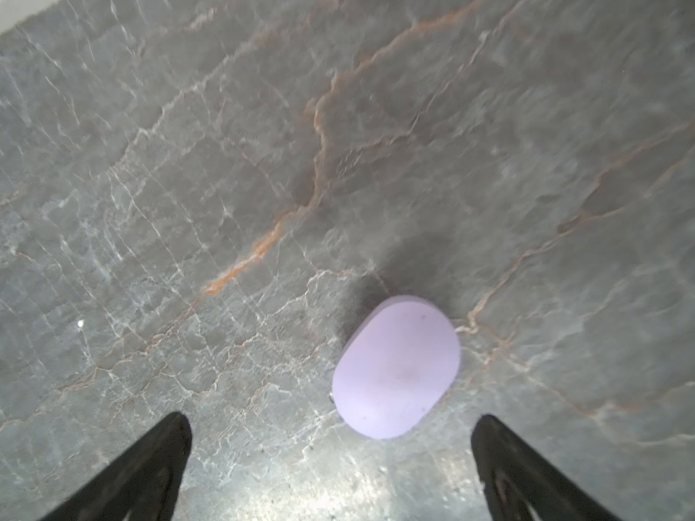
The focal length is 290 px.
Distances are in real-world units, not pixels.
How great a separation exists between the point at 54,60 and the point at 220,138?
4.19 inches

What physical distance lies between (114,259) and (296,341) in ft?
0.365

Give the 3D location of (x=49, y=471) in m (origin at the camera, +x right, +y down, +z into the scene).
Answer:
(-0.183, 0.121, 0.169)

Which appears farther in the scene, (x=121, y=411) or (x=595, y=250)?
(x=121, y=411)

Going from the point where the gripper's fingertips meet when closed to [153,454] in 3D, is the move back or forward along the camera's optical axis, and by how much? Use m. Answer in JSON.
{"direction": "back", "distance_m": 0.021}

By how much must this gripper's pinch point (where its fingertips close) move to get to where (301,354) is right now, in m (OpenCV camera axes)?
(-0.019, -0.005, 0.056)

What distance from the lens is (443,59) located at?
0.448 ft

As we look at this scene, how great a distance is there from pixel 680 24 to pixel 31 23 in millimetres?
315

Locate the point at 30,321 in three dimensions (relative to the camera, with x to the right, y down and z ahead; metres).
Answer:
(-0.189, 0.034, 0.164)

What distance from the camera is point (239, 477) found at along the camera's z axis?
6.18 inches

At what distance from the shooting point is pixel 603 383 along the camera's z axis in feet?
0.452

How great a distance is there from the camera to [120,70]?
0.150 m

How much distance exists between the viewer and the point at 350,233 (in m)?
0.144

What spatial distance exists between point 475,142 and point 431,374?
9.9cm

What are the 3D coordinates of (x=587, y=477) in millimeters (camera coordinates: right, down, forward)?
(111, 94, 141)

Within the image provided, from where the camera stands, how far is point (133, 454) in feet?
0.232

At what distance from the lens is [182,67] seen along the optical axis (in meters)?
0.147

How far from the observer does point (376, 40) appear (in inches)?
5.45

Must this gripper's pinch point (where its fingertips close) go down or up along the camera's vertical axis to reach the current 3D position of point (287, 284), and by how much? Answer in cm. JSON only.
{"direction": "up", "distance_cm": 3.9}

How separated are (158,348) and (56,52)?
0.536 ft

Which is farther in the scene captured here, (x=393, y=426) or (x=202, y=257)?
(x=202, y=257)

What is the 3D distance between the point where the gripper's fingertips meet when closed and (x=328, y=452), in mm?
72

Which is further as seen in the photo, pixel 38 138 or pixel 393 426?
pixel 38 138

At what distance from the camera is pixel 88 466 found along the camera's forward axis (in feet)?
0.543

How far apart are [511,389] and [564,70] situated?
0.446 feet
